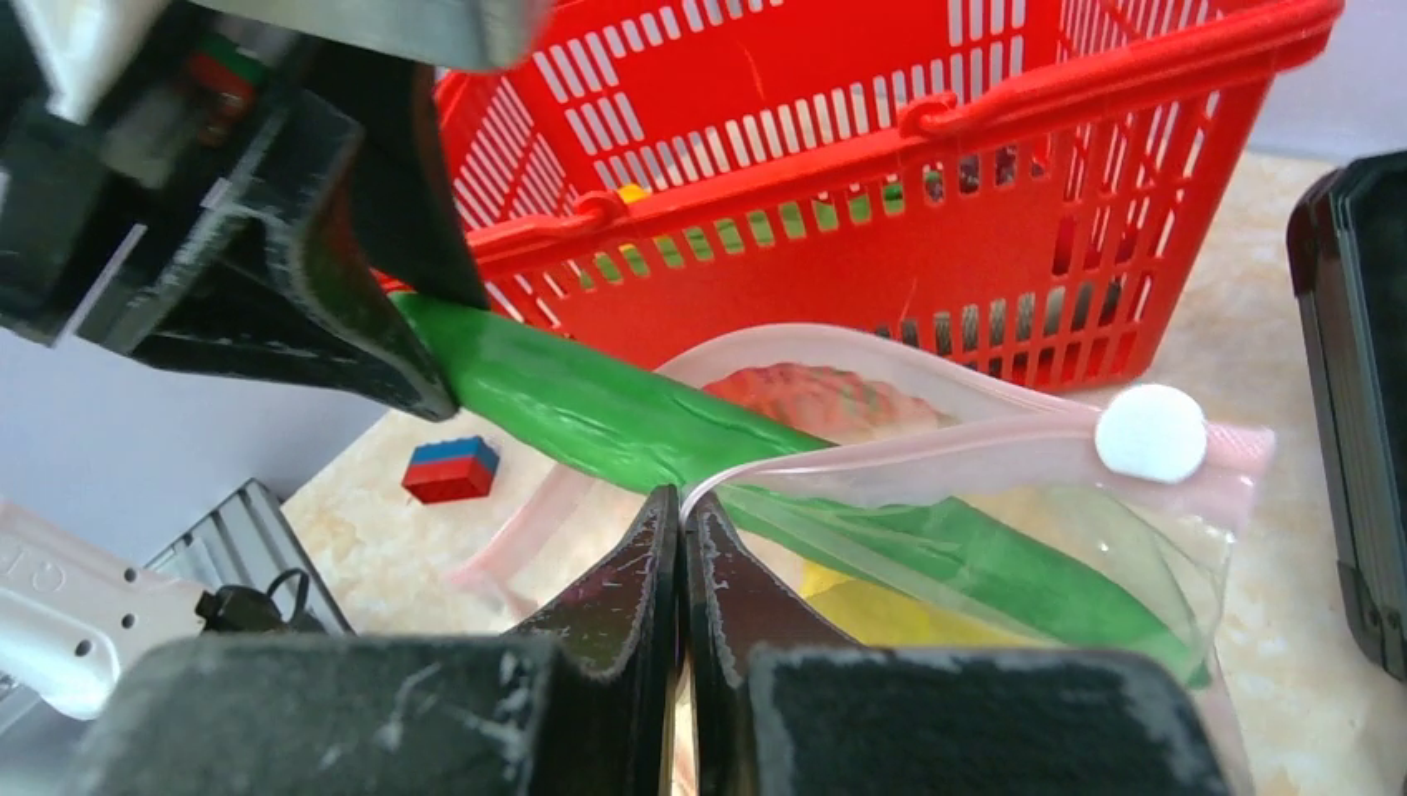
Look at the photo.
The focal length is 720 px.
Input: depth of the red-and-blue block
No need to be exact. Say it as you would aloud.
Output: Twenty-two inches.
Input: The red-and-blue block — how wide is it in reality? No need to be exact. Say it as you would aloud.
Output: Two inches.
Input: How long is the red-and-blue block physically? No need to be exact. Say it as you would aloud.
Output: Three inches.
